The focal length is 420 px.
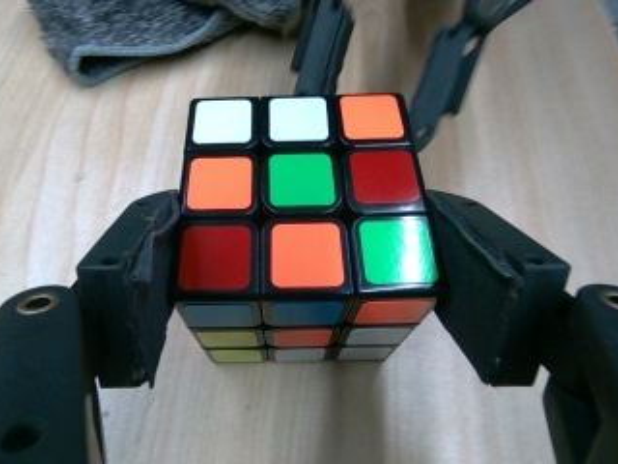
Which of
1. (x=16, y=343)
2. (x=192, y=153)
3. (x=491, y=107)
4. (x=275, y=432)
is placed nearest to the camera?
(x=16, y=343)

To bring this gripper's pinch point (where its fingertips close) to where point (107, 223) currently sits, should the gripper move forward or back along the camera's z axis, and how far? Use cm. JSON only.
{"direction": "forward", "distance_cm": 4.0}

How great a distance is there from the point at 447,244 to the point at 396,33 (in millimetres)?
163

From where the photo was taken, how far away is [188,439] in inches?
4.65

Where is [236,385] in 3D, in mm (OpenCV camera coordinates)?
(-22, 47, 126)

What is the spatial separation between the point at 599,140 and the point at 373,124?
0.134 m

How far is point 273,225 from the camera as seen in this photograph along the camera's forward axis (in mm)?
84

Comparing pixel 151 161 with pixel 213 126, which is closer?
pixel 213 126

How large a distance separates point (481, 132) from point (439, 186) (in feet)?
0.117

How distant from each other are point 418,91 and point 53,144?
0.488 feet

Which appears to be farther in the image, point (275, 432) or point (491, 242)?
point (275, 432)

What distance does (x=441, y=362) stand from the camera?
0.436 feet

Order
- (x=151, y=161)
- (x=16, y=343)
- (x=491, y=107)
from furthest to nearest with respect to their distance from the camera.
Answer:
(x=491, y=107), (x=151, y=161), (x=16, y=343)

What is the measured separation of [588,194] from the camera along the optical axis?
0.168 m

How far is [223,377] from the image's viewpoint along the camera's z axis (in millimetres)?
127

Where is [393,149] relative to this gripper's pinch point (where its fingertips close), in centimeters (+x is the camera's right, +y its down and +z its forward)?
(1.9, -2.0, -1.7)

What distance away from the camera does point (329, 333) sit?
0.096m

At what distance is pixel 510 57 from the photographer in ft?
0.677

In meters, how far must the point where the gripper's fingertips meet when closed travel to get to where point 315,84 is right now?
0.050

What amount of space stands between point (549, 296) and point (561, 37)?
7.77 inches

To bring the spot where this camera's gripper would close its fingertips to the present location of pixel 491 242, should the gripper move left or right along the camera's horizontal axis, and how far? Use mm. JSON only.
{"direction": "right", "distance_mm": 31}

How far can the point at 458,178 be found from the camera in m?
0.169

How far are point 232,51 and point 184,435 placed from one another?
17.0cm

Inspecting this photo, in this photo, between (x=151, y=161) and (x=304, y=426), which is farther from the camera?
(x=151, y=161)

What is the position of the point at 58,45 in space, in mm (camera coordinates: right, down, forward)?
(-115, -86, 182)

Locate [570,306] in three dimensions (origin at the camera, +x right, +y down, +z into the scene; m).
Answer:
(0.042, 0.012, 0.071)

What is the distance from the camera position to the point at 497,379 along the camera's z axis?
0.077 metres
